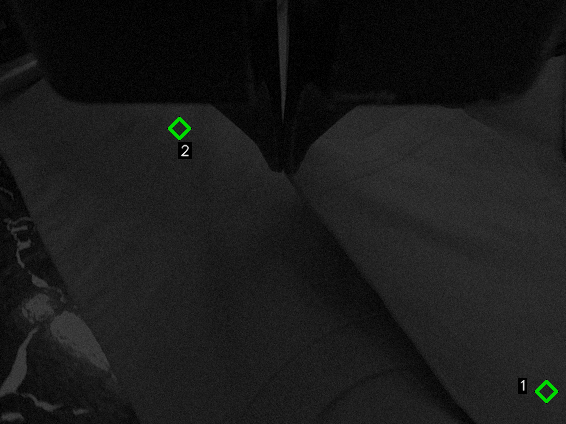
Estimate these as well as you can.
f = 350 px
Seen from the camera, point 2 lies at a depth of 7.7 in.
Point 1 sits 6.0 in from the camera.
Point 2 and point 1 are 8.7 in apart.
